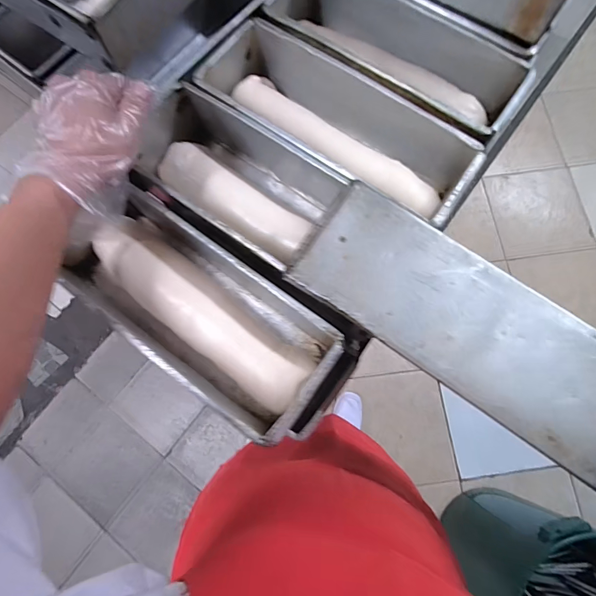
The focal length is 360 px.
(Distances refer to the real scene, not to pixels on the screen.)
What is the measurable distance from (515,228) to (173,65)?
1.58m

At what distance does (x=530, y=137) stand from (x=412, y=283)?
76.49 inches

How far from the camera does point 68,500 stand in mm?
1399

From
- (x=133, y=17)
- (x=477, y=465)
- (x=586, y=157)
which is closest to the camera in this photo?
(x=133, y=17)

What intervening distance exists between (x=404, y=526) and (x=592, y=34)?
281.4 cm

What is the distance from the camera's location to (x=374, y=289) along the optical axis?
36.7 cm

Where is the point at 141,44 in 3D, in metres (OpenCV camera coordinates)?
(-0.198, -0.320, 0.457)

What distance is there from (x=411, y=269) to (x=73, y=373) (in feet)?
5.08

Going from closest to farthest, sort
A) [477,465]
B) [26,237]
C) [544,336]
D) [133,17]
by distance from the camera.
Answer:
[26,237], [544,336], [133,17], [477,465]

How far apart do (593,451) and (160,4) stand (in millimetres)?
684

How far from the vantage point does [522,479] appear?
4.251ft

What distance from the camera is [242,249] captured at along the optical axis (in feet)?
1.27

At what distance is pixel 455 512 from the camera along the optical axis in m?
1.24

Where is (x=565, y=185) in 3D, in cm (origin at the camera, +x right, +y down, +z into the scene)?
(128.9, -54.1, 172.6)

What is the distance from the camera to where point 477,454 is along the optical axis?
1352 mm

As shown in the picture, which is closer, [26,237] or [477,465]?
[26,237]

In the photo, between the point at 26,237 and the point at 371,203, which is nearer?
the point at 26,237

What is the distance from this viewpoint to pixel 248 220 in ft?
1.52

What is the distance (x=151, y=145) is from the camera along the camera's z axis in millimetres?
472

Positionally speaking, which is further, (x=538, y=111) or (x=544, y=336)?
(x=538, y=111)

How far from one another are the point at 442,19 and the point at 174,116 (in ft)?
1.28

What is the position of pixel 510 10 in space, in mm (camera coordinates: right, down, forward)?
(264, -357, 443)

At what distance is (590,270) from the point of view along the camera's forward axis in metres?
1.54
